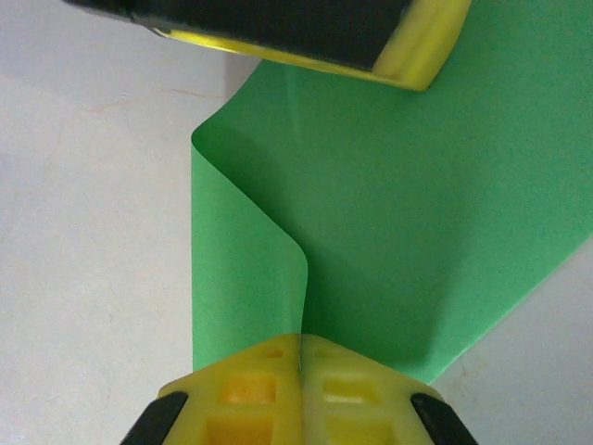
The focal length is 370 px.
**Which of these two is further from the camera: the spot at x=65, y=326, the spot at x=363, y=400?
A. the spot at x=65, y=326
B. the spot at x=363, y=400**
A.

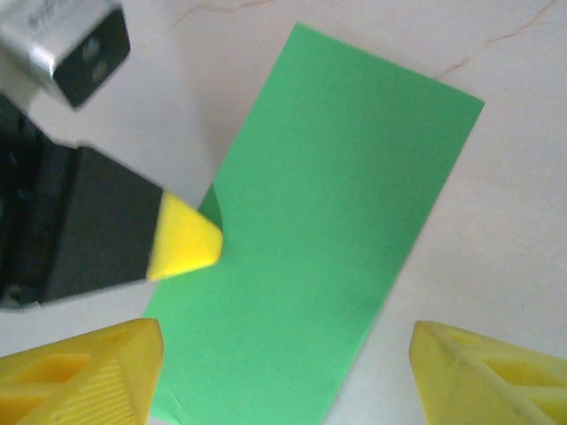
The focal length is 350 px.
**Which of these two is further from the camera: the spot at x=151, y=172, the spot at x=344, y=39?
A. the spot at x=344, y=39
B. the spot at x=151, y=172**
B.

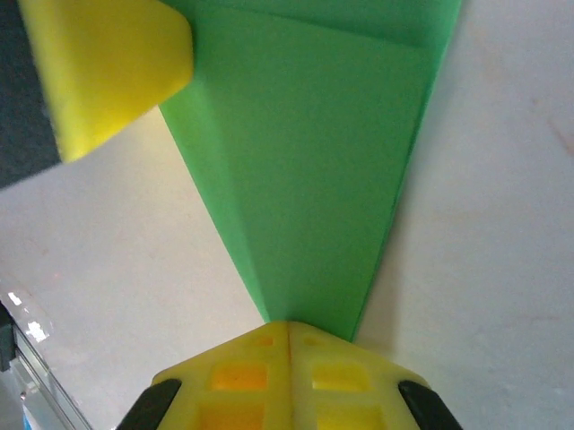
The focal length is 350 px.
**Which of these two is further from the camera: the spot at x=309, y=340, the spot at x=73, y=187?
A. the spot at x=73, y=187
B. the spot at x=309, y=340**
A.

